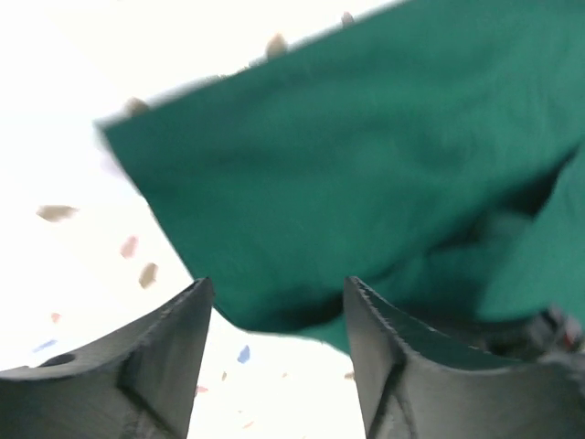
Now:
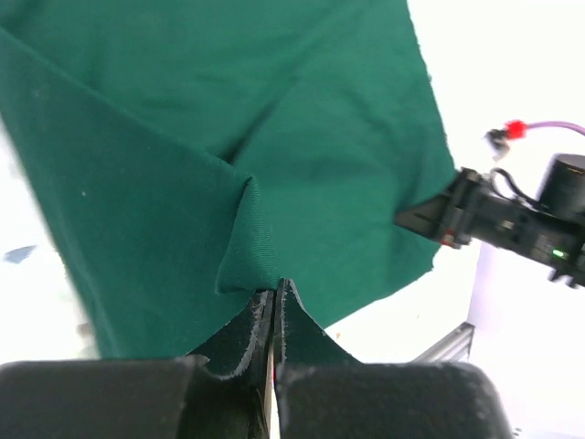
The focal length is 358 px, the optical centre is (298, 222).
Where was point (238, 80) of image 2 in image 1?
[572, 117]
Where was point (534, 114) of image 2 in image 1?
out of view
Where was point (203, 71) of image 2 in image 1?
[557, 100]
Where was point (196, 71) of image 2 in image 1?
[553, 99]
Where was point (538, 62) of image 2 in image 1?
out of view
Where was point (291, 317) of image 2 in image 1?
on the gripper
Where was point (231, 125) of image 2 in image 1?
[544, 154]
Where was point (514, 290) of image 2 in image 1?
out of view
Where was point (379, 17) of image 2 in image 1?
out of view
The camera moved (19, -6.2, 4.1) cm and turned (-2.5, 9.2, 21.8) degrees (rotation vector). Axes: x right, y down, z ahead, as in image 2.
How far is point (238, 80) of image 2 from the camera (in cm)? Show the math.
Match in image 1: (572, 117)
Lens distortion: small
Corrected for the turn = (572, 117) rotated by (2.5, -9.2, -21.8) degrees = (441, 33)
Parallax in x = 441 - 238 = 203 px
Pixels from centre = 441 - 298 = 143 px
Depth = (focal length * move right - pixels from centre * move ahead) / parallax = (358 * 19 - 143 * 4.1) / 203 = (6802 - 586.3) / 203 = 6215.7 / 203 = 30.6 cm
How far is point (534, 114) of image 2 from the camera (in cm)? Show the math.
Match in image 1: out of view, so can't triangulate
Depth: about 67.5 cm
